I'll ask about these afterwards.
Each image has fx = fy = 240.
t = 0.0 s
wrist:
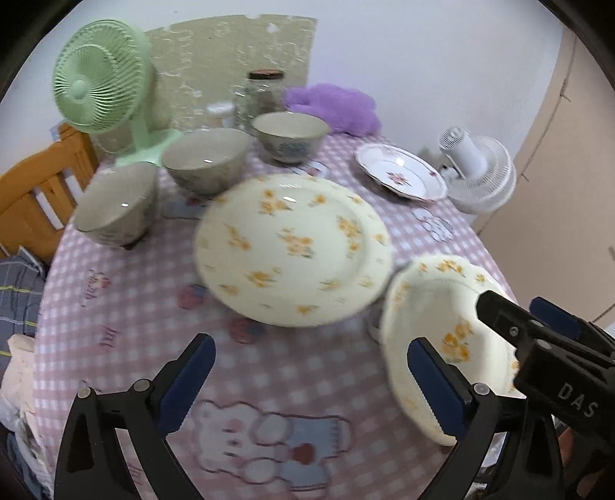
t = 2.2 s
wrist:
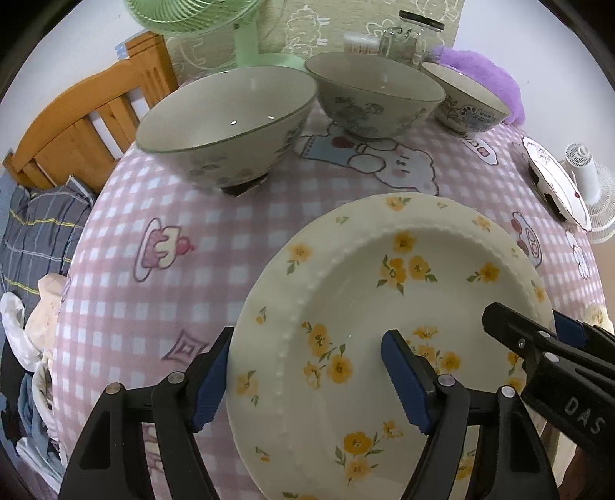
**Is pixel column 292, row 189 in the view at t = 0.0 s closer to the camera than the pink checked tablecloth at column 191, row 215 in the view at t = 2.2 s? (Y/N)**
N

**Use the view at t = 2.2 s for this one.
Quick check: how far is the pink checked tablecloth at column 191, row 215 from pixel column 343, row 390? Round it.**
6 in

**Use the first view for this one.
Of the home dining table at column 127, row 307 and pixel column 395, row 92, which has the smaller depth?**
the home dining table at column 127, row 307

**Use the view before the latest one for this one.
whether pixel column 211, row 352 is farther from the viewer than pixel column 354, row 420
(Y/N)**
N

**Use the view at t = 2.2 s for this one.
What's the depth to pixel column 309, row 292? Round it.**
4 in

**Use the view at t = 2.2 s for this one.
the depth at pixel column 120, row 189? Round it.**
7 in

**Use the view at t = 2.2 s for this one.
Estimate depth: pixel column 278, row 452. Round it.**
3 in

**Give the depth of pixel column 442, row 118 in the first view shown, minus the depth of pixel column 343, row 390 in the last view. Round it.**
18 in

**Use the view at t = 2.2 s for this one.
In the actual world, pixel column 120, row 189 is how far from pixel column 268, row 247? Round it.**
7 in

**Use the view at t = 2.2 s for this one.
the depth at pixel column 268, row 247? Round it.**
6 in

